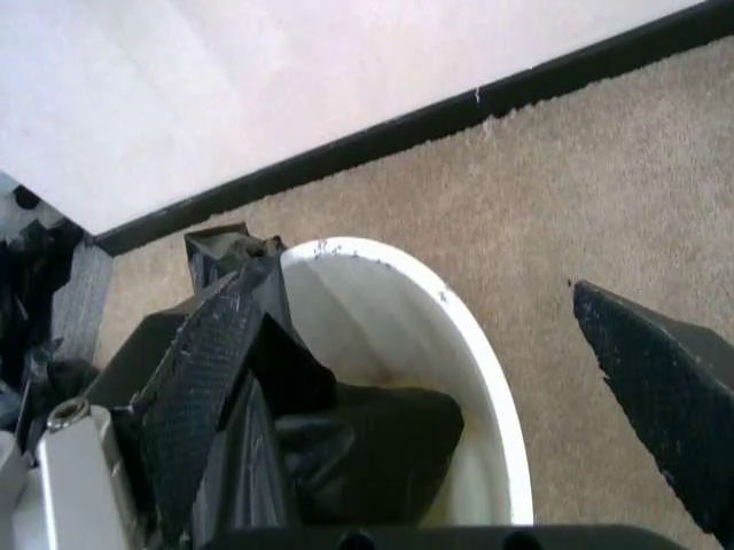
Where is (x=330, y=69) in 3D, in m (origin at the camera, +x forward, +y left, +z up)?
(0.518, 0.047, 0.218)

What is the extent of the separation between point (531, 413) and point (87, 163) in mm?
734

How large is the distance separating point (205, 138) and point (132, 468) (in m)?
0.602

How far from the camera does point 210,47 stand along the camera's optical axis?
48.5 centimetres

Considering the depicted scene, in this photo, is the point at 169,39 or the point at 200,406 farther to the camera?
the point at 169,39

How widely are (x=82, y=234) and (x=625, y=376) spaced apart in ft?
3.412

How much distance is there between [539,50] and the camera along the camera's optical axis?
1.685 feet

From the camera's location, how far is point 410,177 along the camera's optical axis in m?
0.613

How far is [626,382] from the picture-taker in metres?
0.095

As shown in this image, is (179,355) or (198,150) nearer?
(179,355)

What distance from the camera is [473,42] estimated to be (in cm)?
50.0

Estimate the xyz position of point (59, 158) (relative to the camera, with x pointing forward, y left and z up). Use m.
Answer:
(0.607, 0.506, 0.147)

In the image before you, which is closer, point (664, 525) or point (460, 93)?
point (664, 525)

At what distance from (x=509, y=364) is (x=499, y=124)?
0.969ft

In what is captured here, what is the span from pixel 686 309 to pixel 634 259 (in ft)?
0.215

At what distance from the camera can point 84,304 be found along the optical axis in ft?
2.533

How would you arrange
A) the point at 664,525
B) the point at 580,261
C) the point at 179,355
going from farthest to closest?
the point at 580,261, the point at 664,525, the point at 179,355

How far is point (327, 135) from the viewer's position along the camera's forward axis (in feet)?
1.998

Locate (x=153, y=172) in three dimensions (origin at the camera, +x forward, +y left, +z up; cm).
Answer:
(64.2, 36.8, 13.6)

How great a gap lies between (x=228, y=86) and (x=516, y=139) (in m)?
0.431

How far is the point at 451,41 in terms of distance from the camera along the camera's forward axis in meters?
0.499

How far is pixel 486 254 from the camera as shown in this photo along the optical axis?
1.714 ft

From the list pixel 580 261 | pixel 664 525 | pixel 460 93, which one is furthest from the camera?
pixel 460 93
